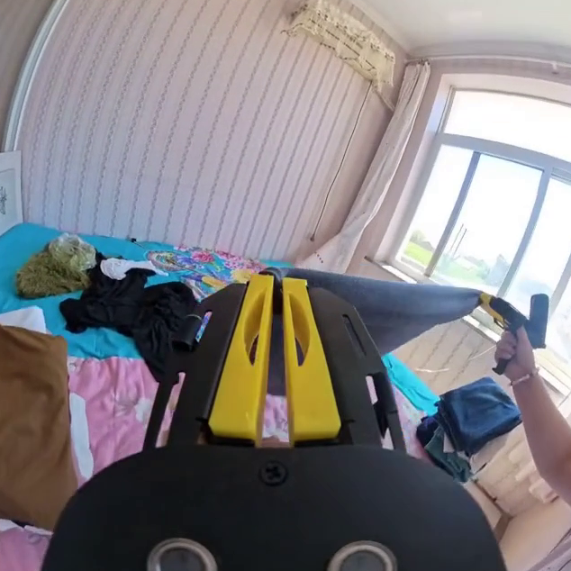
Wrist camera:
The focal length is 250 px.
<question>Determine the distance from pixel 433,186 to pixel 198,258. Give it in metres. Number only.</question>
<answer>2.1</answer>
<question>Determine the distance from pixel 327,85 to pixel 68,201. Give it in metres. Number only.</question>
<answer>2.1</answer>
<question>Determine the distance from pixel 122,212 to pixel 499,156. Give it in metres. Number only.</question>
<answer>3.0</answer>
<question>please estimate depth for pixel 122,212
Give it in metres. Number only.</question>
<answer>1.5</answer>
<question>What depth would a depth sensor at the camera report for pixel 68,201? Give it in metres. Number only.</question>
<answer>1.2</answer>
